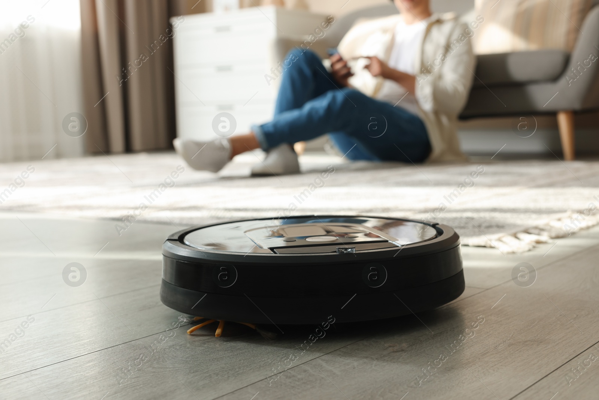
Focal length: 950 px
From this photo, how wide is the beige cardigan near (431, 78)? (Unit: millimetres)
534mm

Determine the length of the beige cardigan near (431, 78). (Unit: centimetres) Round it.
75cm

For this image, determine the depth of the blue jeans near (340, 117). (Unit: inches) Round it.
152in

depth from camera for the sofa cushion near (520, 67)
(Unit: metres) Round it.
4.38m

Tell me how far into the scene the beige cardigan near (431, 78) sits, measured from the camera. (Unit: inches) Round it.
163in

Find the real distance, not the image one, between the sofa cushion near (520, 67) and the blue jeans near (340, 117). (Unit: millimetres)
1041mm

